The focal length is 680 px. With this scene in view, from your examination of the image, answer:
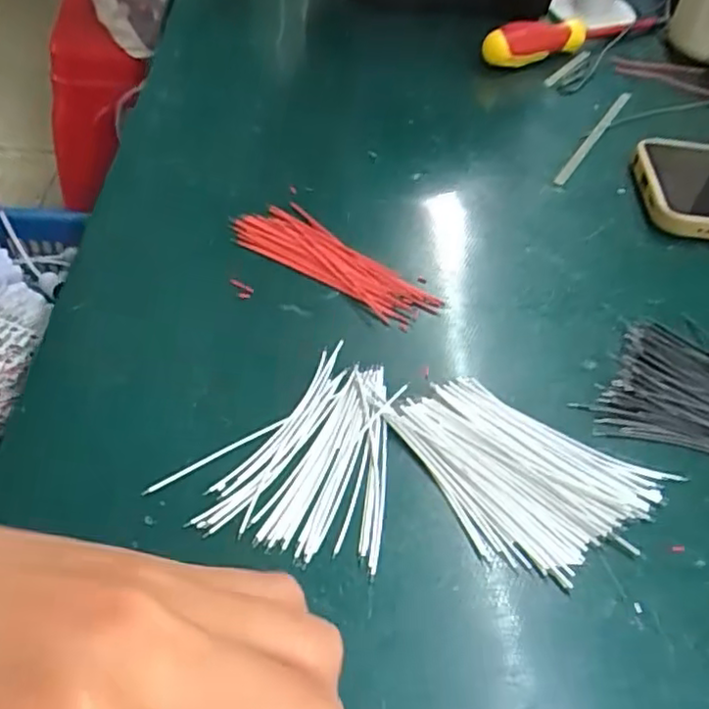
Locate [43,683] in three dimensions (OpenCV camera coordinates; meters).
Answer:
(-0.055, 0.058, 0.114)

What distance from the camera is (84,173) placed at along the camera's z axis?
128.4 cm

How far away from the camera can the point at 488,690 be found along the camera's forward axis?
0.646 feet

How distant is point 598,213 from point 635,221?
0.023 metres

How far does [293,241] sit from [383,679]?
203mm

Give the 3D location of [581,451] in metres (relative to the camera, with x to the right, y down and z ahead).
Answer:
(0.087, 0.038, 0.263)

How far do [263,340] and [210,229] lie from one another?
77 mm

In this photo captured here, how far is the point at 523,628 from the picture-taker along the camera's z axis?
0.696 feet

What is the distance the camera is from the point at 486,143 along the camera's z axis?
0.422 metres

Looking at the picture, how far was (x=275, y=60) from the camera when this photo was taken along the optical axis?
44.6 centimetres

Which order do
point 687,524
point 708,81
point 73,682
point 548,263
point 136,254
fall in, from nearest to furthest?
point 73,682 → point 687,524 → point 136,254 → point 548,263 → point 708,81

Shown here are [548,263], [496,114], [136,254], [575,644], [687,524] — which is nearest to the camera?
[575,644]

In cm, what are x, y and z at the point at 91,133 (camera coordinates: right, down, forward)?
(-45.6, -38.1, 119.1)

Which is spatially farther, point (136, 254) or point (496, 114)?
point (496, 114)

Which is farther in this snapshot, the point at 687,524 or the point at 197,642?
the point at 687,524

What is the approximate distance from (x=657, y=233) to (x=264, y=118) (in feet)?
0.748

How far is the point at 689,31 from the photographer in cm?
51.6

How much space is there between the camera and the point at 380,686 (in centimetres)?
19.3

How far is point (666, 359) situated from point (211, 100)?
289 millimetres

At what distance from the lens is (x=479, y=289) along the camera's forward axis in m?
0.330

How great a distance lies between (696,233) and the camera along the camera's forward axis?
36.8 centimetres

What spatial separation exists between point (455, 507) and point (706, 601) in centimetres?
8.7

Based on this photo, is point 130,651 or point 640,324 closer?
point 130,651
